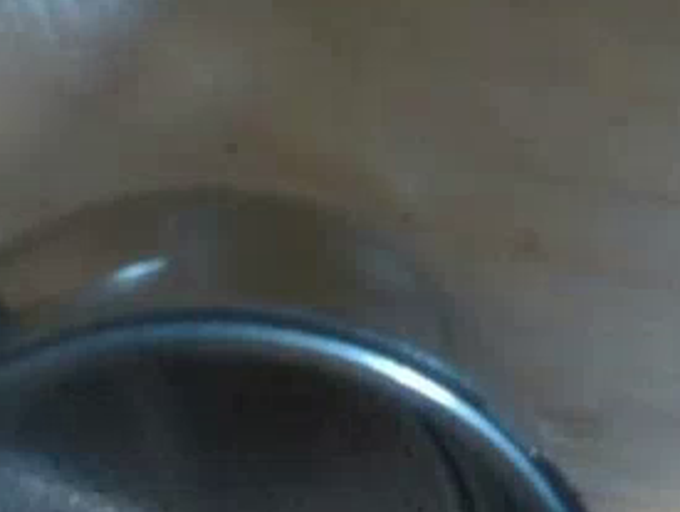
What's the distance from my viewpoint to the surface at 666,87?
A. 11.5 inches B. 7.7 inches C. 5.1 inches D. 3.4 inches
C
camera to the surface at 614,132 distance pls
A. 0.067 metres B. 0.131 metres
B
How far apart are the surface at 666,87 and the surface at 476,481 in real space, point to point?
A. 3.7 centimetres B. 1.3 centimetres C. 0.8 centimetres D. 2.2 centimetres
A
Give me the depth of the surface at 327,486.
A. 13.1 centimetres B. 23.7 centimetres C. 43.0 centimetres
A
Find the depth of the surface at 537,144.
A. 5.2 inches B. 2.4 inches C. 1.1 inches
A
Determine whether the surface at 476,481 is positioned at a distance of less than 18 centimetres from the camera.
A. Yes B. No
A
